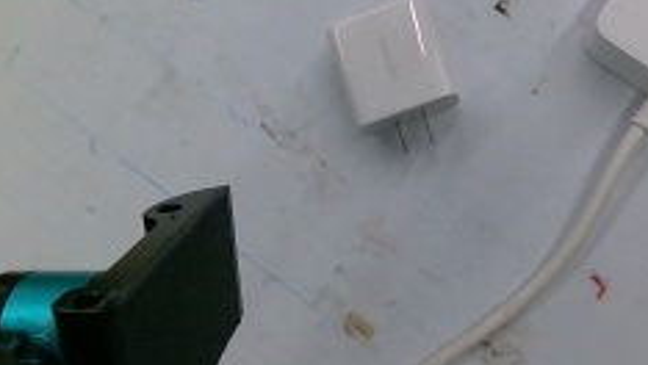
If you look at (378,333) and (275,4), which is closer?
(378,333)

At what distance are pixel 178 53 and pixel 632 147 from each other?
0.221 meters

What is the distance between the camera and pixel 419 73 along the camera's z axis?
256mm

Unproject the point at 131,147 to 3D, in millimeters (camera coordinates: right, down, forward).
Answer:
(-95, -17, 319)

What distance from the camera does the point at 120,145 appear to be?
12.64 inches

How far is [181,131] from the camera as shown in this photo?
0.313m

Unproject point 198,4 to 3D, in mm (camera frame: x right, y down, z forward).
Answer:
(-61, -89, 317)

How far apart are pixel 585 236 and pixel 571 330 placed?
43mm

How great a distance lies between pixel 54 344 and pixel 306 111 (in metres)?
0.224

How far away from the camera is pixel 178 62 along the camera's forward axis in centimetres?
31.7

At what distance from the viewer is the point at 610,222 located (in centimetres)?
25.3

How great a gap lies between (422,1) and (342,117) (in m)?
0.066

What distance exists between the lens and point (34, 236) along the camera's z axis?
0.330m

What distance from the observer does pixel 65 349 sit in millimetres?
75

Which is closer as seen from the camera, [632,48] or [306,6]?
[632,48]

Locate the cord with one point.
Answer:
(541, 286)

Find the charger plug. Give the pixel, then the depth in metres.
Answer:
[394, 64], 0.260 metres

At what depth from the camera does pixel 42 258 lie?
32.7 centimetres

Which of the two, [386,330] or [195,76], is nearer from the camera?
[386,330]
